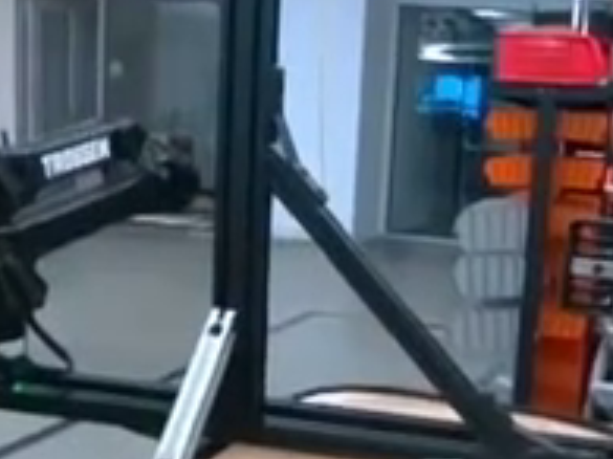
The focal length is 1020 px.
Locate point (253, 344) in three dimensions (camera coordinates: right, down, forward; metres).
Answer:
(-0.040, 0.093, 0.821)

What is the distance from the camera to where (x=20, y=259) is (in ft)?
2.849

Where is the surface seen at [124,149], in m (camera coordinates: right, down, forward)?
(-0.151, -0.066, 0.910)

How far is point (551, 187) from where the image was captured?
2726mm

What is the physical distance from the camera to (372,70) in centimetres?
520.9

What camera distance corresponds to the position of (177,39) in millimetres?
5336

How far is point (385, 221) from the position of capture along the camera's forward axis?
520.6cm

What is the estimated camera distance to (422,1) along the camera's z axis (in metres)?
5.160

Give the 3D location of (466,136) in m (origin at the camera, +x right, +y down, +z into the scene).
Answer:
(0.811, -0.457, 5.080)

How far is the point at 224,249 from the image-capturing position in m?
0.808

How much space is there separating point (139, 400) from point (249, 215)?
7.58 inches

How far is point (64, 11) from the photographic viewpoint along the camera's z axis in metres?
5.436

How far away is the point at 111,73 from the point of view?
5.393 m
